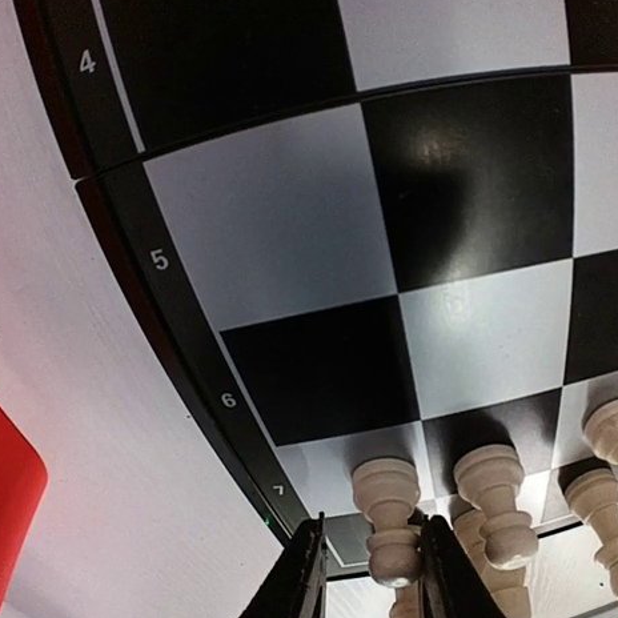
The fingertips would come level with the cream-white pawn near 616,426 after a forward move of 9 mm.
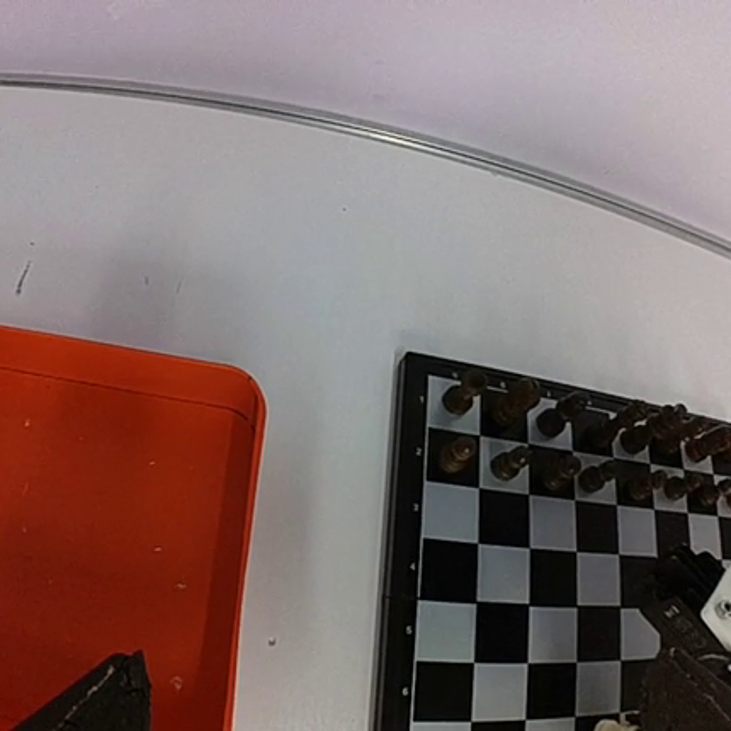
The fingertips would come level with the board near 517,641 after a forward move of 143 mm.
